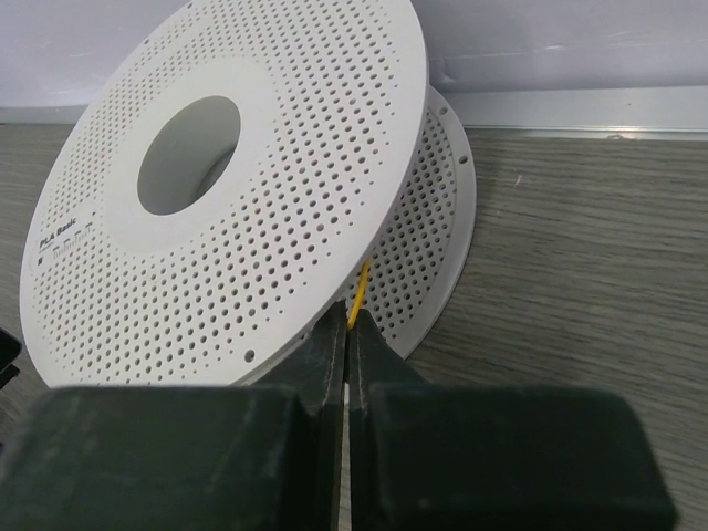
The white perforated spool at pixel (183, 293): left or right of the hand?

left

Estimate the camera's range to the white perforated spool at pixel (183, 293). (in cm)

around 13.4cm

